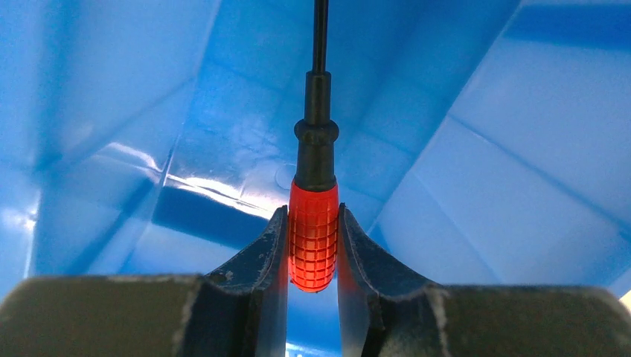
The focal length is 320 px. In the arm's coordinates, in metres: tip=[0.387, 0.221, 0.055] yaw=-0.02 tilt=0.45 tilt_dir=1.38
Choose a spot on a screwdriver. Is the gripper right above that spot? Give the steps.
Screwdriver: pixel (313, 236)
Going straight down, the gripper lands at: (314, 214)
Gap right in the image ~ -0.002 m
Gap up in the image ~ 0.004 m
Image right, in the arm's axes = (cos(yaw), sin(yaw)) = (cos(-0.02), sin(-0.02)) = (1.000, -0.020)
Image up, in the arm's axes = (-sin(yaw), cos(yaw)) = (0.020, 1.000)
Move = gap right * image right + gap up * image up = -0.002 * (1.000, -0.020) + 0.004 * (0.020, 1.000) = (-0.002, 0.004) m
Target = tip + move = (0.387, 0.221) + (-0.002, 0.004) = (0.385, 0.225) m
Length of the move = sqrt((-0.002)**2 + 0.004**2) = 0.004 m
Lined up (within 0.02 m)? 0.004 < 0.02, so yes
